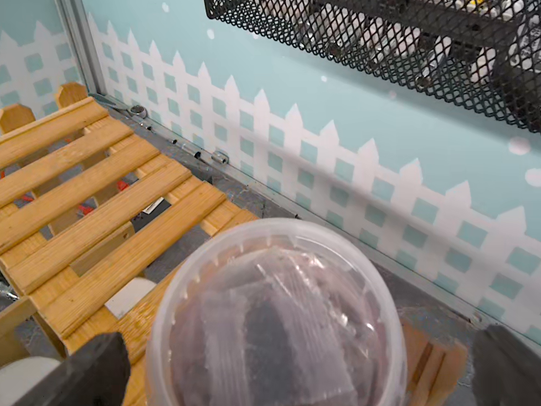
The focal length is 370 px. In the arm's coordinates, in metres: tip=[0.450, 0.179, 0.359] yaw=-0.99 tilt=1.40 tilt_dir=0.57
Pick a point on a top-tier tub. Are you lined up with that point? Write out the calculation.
Top-tier tub: pixel (275, 344)
Going straight down, the gripper lands at: (299, 365)
Gap right in the image ≈ -0.006 m
Gap up in the image ≈ 0.005 m
Image right, in the arm's axes = (cos(yaw), sin(yaw)) = (cos(-0.99), sin(-0.99)) = (0.549, -0.836)
Image up, in the arm's axes = (-sin(yaw), cos(yaw)) = (0.836, 0.549)
Move = gap right · image right + gap up · image up = -0.006 · (0.549, -0.836) + 0.005 · (0.836, 0.549) = (0.001, 0.008) m
New position = tip + move = (0.450, 0.179) + (0.001, 0.008) = (0.451, 0.187) m
Length of the move = √(0.001² + 0.008²) = 0.008 m
Lined up (within 0.02 m)? 0.008 < 0.02, so yes
